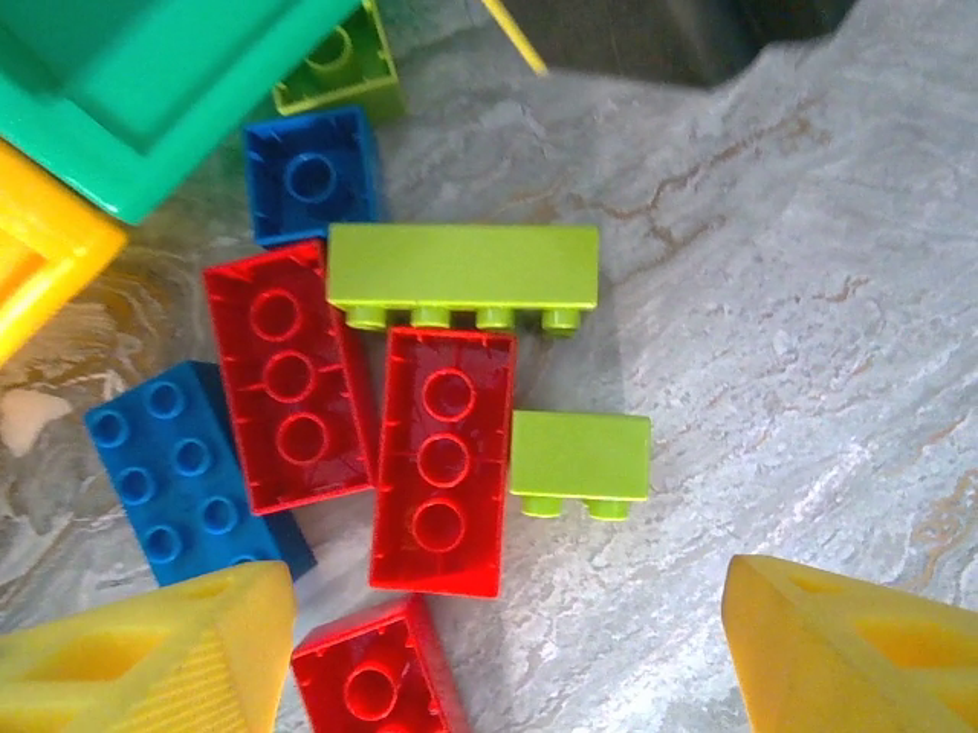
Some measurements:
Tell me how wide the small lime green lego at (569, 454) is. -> To grasp the small lime green lego at (569, 454), the gripper must open about 1.9 cm.
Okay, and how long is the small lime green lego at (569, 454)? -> Lengthwise, the small lime green lego at (569, 454) comes in at around 3.1 cm.
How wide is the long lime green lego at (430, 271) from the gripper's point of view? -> A gripper closing on the long lime green lego at (430, 271) needs an opening of about 2.0 cm.
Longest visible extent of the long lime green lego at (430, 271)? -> At its longest, the long lime green lego at (430, 271) measures roughly 6.3 cm.
